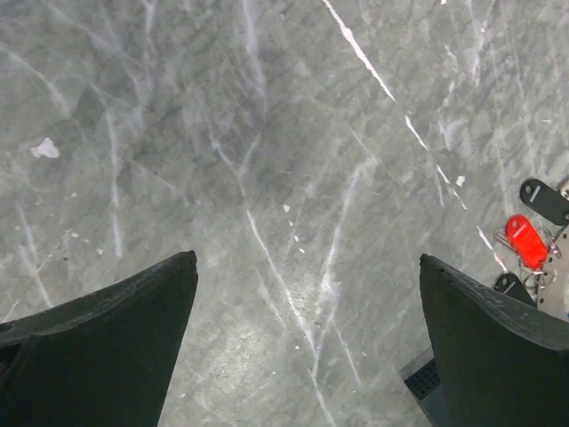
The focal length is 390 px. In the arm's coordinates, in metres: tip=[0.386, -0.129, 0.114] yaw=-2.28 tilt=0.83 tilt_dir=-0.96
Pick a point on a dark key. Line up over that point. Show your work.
Dark key: pixel (541, 197)
Where the gripper would land: (272, 229)
Offset right in the picture ~ 0.209 m
Offset up in the picture ~ 0.020 m
Picture right, in the arm's axes = (cos(yaw), sin(yaw)) = (cos(-2.28), sin(-2.28)) = (-0.651, -0.759)
Picture up, in the arm's axes = (-sin(yaw), cos(yaw)) = (0.759, -0.651)
Move = offset right * picture right + offset up * picture up = 0.209 * (-0.651, -0.759) + 0.020 * (0.759, -0.651) = (-0.121, -0.172) m
Target = tip + move = (0.386, -0.129) + (-0.121, -0.172) = (0.265, -0.301) m
Length of the move = sqrt((-0.121)**2 + (-0.172)**2) = 0.210 m
Already lined up (within 0.02 m)? 0.210 >= 0.02, so no
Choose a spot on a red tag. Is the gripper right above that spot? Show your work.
Red tag: pixel (526, 242)
Where the gripper would land: (272, 229)
Offset right in the picture ~ 0.198 m
Offset up in the picture ~ -0.014 m
Picture right, in the arm's axes = (cos(yaw), sin(yaw)) = (cos(-2.28), sin(-2.28)) = (-0.651, -0.759)
Picture up, in the arm's axes = (-sin(yaw), cos(yaw)) = (0.759, -0.651)
Move = offset right * picture right + offset up * picture up = 0.198 * (-0.651, -0.759) + (-0.014) * (0.759, -0.651) = (-0.140, -0.141) m
Target = tip + move = (0.386, -0.129) + (-0.140, -0.141) = (0.246, -0.270) m
Length of the move = sqrt((-0.140)**2 + (-0.141)**2) = 0.199 m
Lined up (within 0.02 m)? 0.199 >= 0.02, so no
